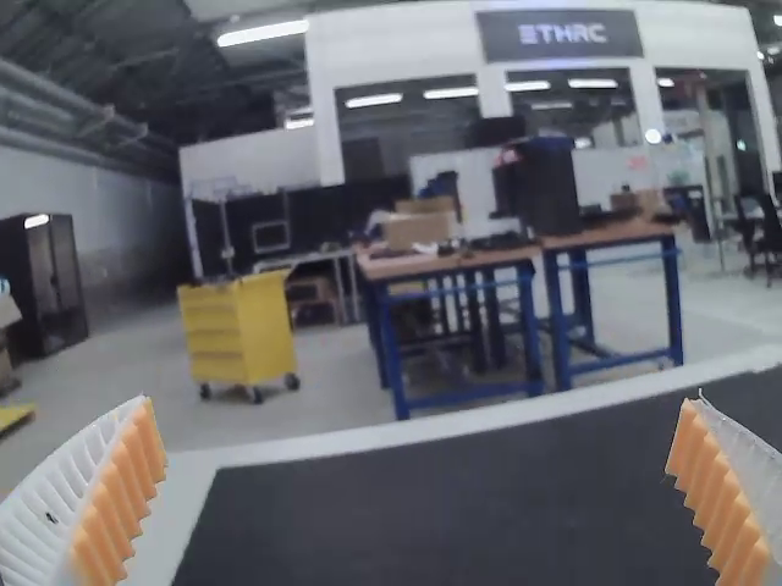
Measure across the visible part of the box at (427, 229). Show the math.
Actual size: about 42.1 cm
Opposite edges: (383, 235), (453, 227)
Size in the image = sqrt((453 - 383)^2 + (235 - 227)^2) = 70 px
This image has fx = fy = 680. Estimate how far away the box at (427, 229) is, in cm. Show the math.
Depth = focal length * actual size / size in the image = 680 * 42.1 / 70 = 409.0 cm
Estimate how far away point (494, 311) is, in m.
4.734
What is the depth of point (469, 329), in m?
5.010
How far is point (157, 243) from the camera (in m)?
9.864
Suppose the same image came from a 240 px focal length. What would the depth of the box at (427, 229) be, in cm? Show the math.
Depth = focal length * actual size / size in the image = 240 * 42.1 / 70 = 144.3 cm
